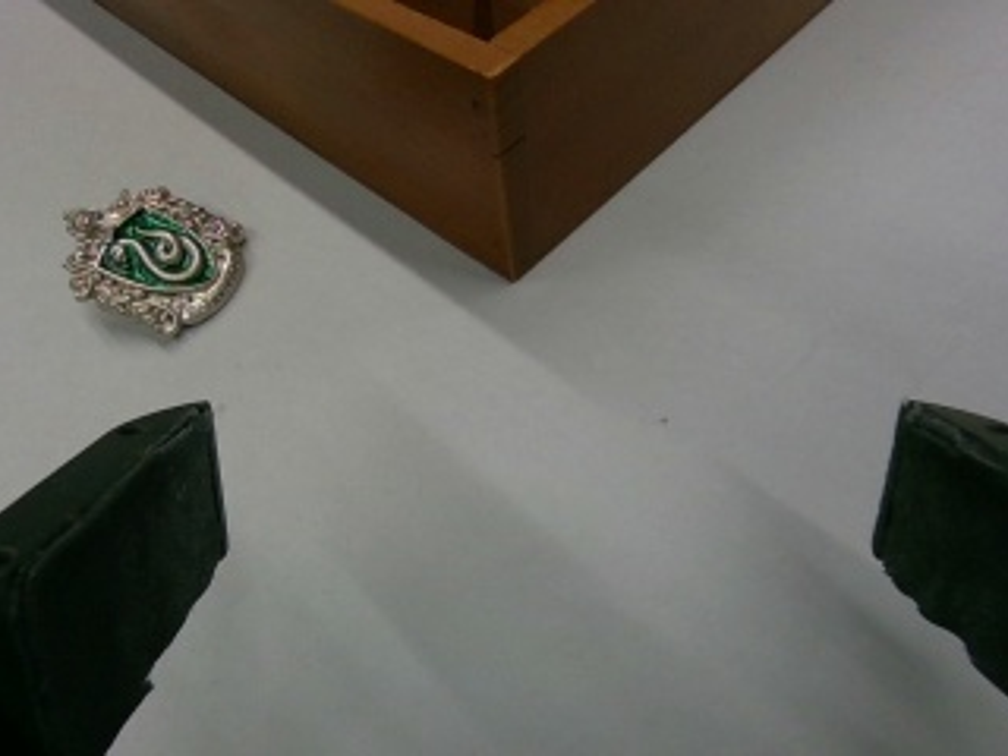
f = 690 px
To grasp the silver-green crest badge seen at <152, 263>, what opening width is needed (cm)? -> around 4.0 cm
